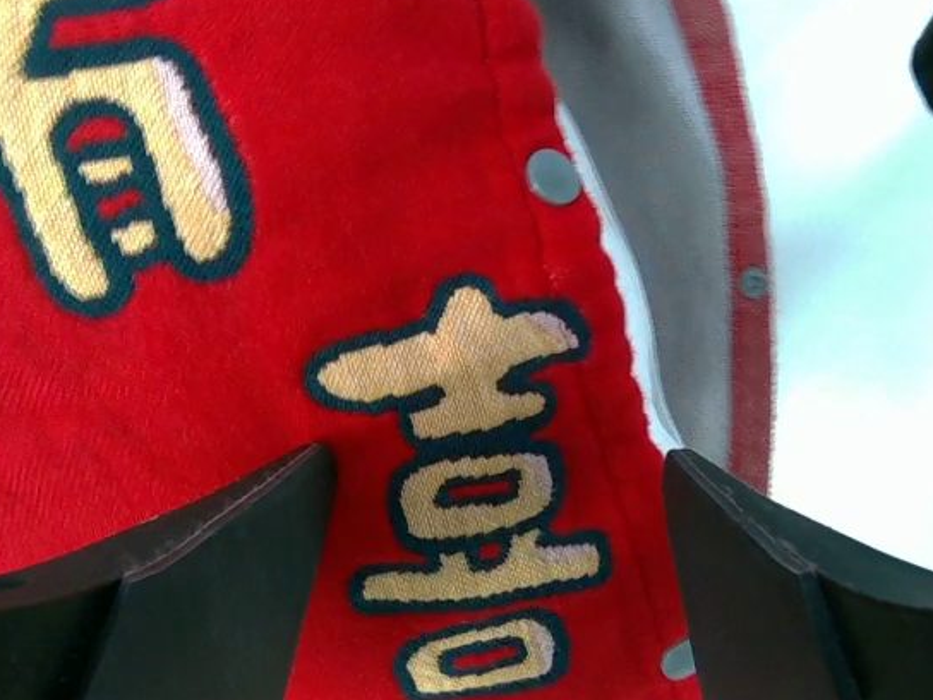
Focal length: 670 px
1. To get the red fabric at 383,93 to the small grey snap button at 753,282, which way does it have to go in the frame: down or up?
Down.
2. Which side of the frame must the small grey snap button at 753,282 be shifted toward so it is in line with the gripper?
Left.
3. The red fabric at 383,93 is the target. Does the small grey snap button at 753,282 need to go farther from the camera or closer to it to reach it? Answer with one word.
Closer.
